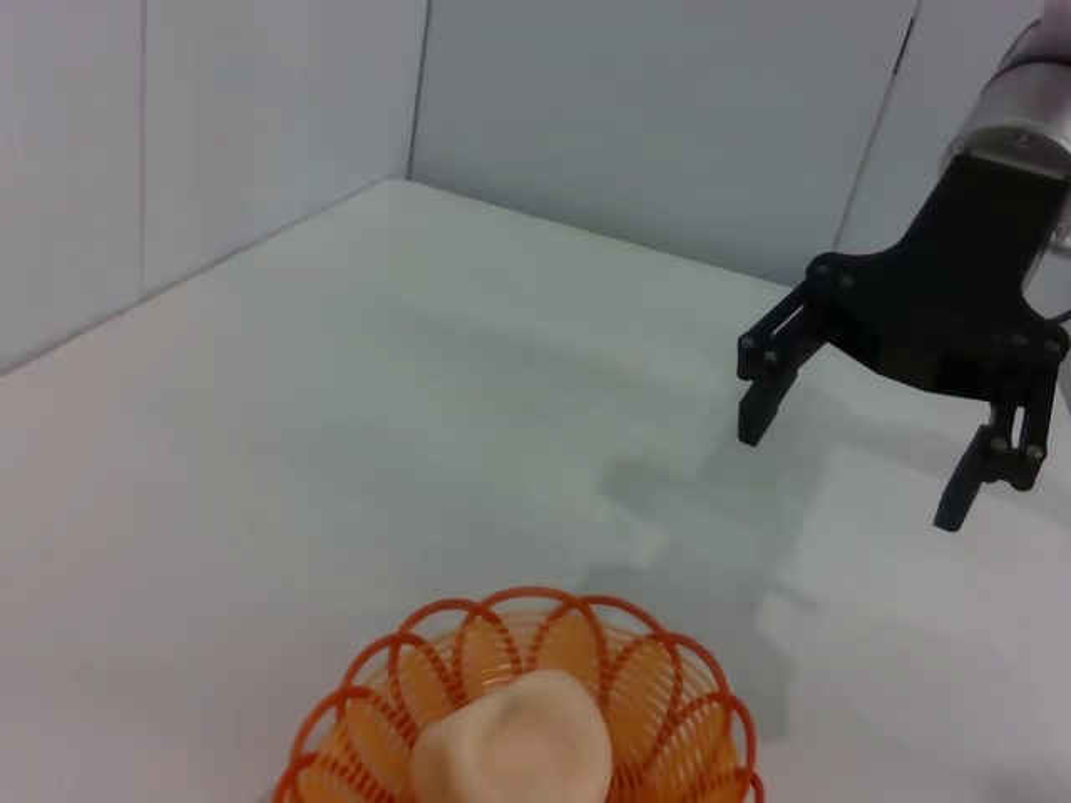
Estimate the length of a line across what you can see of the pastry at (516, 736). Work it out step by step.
Actual size: about 5.9 cm
Endpoints: (419, 736), (608, 736)
Size in pixels = 608 - 419 = 189 px
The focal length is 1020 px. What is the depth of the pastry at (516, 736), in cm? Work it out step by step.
Depth = focal length * actual size / size in pixels = 1020 * 5.9 / 189 = 31.8 cm
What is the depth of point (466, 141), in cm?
91.4
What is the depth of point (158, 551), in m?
0.426
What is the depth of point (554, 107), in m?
0.880
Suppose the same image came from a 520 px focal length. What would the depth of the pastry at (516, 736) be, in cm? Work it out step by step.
Depth = focal length * actual size / size in pixels = 520 * 5.9 / 189 = 16.2 cm
